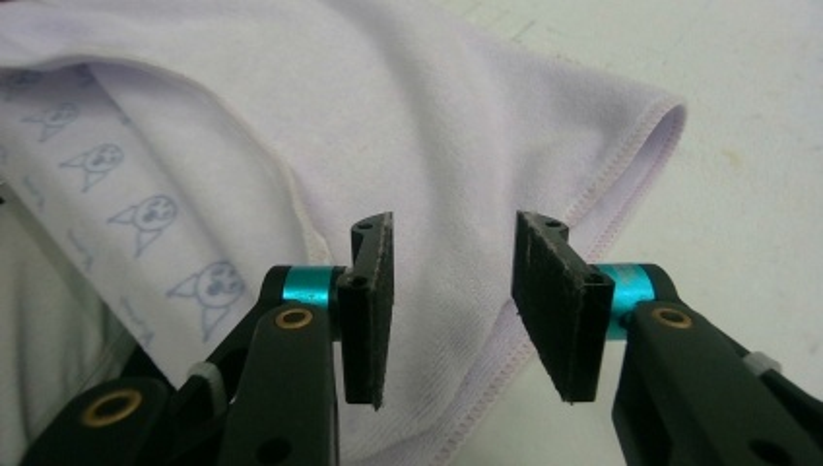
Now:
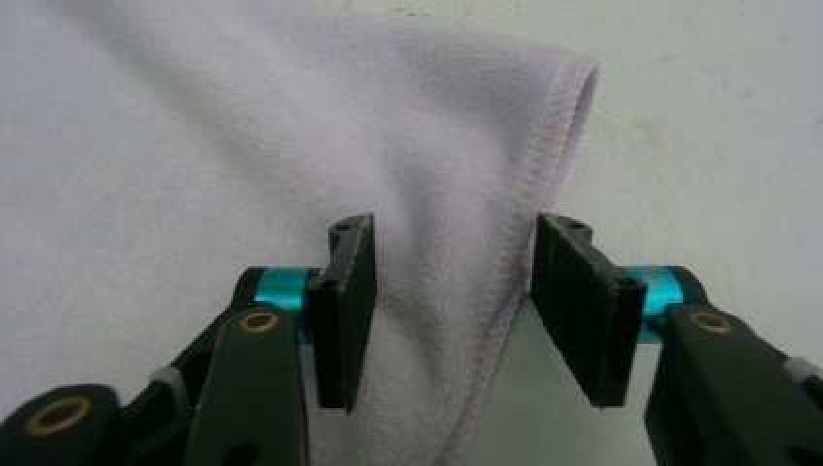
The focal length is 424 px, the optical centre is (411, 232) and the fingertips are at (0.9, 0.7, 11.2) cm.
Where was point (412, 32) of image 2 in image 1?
[558, 69]
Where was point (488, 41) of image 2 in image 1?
[605, 82]
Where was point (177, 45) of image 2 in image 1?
[427, 51]
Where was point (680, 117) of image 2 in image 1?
[759, 154]
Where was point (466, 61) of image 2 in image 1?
[588, 92]
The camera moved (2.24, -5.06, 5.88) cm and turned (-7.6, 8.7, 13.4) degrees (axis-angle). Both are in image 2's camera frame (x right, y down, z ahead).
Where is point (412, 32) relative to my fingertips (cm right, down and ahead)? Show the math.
Match in image 1: (558, 69)
Lens distortion: small
Without the rotation = (558, 69) rotated by (7.6, -8.7, -13.4) degrees = (448, -16)
Parallax in y = -16 − 32 = -48 px
Pixels from centre = -16 − 232 = -248 px
Depth = (focal length × move down − pixels from centre × move ahead) / parallax = (424 × (-5.06) − (-248) × 5.88) / (-48) = (-2145.44 − (-1458.24)) / (-48) = -687.2 / (-48) = 14.3 cm
Right of the camera = (x − centre x) × depth / focal length = (412 − 411) × 14.3 / 424 = 0.0 cm
Down from the camera = (y − centre y) × depth / focal length = (32 − 232) × 14.3 / 424 = -6.7 cm
From the fingertips = (right, down, depth) − fingertips = (0.0, -6.7, 14.3) − (0.9, 0.7, 11.2) = (-0.9, -7.4, 3.1) cm
Between the fingers? no
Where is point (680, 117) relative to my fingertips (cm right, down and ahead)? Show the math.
Match in image 1: (759, 154)
Lens distortion: small
Without the rotation = (759, 154) rotated by (7.6, -8.7, -13.4) degrees = (644, 38)
Parallax in y = 38 − 117 = -79 px
Pixels from centre = 38 − 232 = -194 px
Depth = (focal length × move down − pixels from centre × move ahead) / parallax = (424 × (-5.06) − (-194) × 5.88) / (-79) = (-2145.44 − (-1140.72)) / (-79) = -1004.72 / (-79) = 12.7 cm
Right of the camera = (x − centre x) × depth / focal length = (680 − 411) × 12.7 / 424 = 8.1 cm
Down from the camera = (y − centre y) × depth / focal length = (117 − 232) × 12.7 / 424 = -3.4 cm
From the fingertips = (right, down, depth) − fingertips = (8.1, -3.4, 12.7) − (0.9, 0.7, 11.2) = (7.2, -4.1, 1.5) cm
Between the fingers? no
